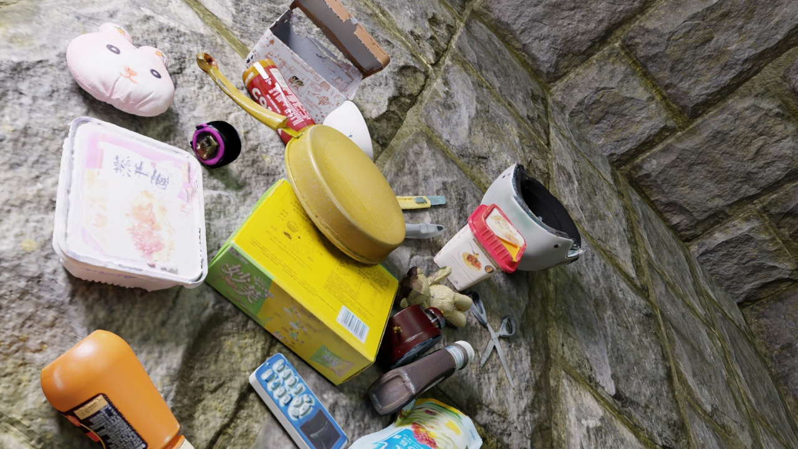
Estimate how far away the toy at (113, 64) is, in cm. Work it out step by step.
Edges: (71, 40), (172, 102)
True span ≈ 14.3 cm
Apparent span = √((172 − 71)² + (102 − 40)²) = 119 px
Focal length ≈ 570 px
Distance from the camera = focal length × true span ÷ apparent span = 570 × 14.3 ÷ 119 = 68.5 cm
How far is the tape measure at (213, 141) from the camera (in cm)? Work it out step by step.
Edges: (190, 144), (241, 144)
True span ≈ 6.4 cm
Apparent span = 241 − 190 = 51 px
Distance from the camera = focal length × true span ÷ apparent span = 570 × 6.4 ÷ 51 = 71.5 cm
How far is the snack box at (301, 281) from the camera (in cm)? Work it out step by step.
Edges: (224, 242), (374, 362)
True span ≈ 23.1 cm
Apparent span = √((374 − 224)² + (362 − 242)²) = 192 px
Distance from the camera = focal length × true span ÷ apparent span = 570 × 23.1 ÷ 192 = 68.6 cm
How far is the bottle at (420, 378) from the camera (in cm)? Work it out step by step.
Edges: (373, 406), (468, 343)
True span ≈ 14.9 cm
Apparent span = √((468 − 373)² + (406 − 343)²) = 114 px
Distance from the camera = focal length × true span ÷ apparent span = 570 × 14.9 ÷ 114 = 74.5 cm
